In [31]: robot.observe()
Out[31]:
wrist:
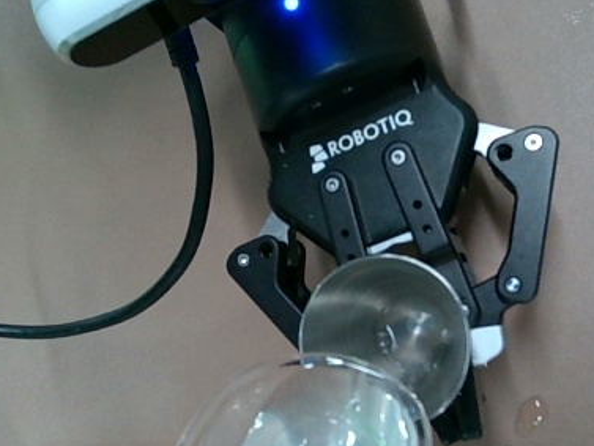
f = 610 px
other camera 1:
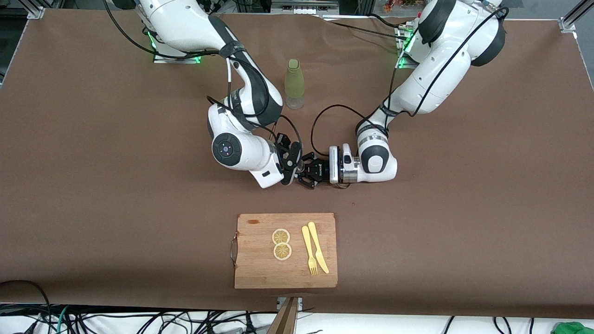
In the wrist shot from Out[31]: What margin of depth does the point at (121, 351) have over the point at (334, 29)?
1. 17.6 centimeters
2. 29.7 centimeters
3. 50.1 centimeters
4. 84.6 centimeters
1
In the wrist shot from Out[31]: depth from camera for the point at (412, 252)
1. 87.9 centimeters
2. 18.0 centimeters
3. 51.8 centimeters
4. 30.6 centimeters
2
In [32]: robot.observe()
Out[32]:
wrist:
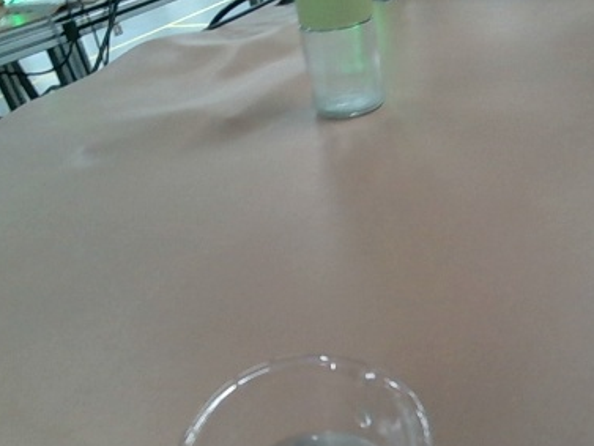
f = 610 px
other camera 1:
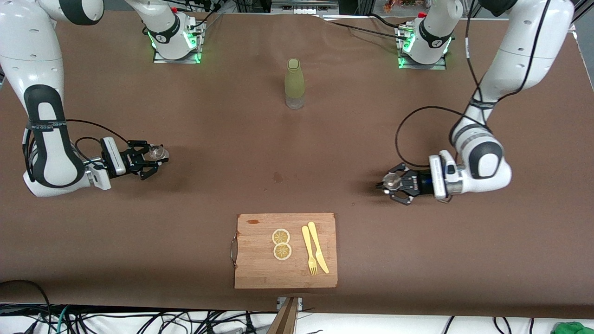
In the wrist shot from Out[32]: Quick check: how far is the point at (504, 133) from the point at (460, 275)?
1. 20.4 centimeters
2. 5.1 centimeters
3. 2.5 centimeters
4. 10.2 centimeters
1
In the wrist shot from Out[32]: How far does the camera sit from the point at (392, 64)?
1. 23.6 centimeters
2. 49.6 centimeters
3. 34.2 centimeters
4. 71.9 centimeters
4
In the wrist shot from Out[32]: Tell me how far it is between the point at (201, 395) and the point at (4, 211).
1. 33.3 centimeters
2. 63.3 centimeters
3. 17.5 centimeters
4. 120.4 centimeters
1
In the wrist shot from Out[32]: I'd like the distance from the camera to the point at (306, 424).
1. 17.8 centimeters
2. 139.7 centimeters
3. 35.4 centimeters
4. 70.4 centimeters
1
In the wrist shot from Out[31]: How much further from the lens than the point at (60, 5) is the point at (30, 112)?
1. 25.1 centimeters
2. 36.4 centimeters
1
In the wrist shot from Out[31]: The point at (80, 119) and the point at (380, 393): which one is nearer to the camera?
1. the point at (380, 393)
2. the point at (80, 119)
1
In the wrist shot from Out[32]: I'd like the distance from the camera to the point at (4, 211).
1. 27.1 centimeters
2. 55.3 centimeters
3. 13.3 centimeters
2
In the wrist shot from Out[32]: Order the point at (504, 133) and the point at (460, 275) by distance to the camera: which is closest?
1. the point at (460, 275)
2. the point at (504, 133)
1
